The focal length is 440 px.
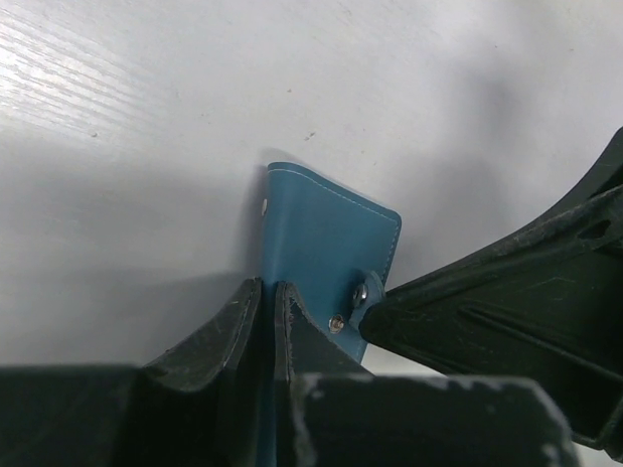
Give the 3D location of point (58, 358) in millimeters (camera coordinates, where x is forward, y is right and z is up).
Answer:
(134, -81, -40)

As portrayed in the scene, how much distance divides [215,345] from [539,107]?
247mm

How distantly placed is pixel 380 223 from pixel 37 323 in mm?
134

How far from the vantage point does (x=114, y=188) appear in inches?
5.31

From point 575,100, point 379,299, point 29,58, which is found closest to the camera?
point 29,58

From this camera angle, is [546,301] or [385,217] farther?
[385,217]

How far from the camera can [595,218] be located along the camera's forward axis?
5.47 inches

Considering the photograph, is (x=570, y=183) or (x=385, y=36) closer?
(x=385, y=36)

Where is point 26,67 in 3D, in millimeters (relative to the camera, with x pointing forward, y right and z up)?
(116, -79, 46)

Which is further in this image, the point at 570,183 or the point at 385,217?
the point at 570,183

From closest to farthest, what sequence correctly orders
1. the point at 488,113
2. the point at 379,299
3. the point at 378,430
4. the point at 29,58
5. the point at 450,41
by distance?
the point at 378,430 < the point at 29,58 < the point at 379,299 < the point at 450,41 < the point at 488,113

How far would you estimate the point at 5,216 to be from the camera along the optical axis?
0.119 meters

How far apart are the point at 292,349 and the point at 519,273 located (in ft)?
0.307

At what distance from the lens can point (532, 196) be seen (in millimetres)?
272

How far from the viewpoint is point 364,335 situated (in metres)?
0.162

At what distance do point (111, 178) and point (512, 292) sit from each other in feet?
0.444

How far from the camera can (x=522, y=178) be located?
262 millimetres

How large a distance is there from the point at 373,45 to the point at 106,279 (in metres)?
0.139

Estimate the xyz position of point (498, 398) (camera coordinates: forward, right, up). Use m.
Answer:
(0.033, 0.014, -0.012)

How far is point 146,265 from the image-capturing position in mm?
145

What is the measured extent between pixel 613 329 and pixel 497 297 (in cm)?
3.5

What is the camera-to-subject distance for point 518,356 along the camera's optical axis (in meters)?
0.150

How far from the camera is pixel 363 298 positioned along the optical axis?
0.179 metres
